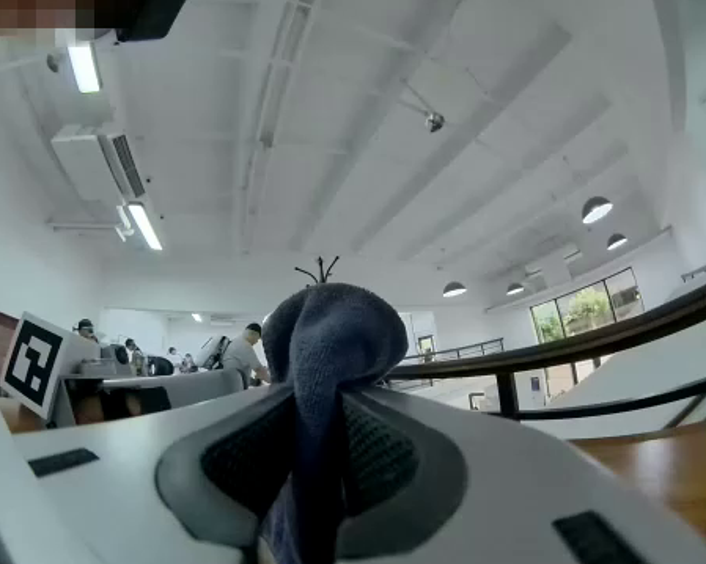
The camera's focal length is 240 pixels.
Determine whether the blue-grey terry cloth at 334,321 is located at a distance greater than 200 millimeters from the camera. No
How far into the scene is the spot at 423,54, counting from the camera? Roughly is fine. Around 220 centimeters
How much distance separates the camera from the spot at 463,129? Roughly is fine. Around 349 centimeters
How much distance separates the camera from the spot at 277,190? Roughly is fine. Around 394 centimeters
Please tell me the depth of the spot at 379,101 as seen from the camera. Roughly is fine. Around 284 centimeters
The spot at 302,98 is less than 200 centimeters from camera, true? No
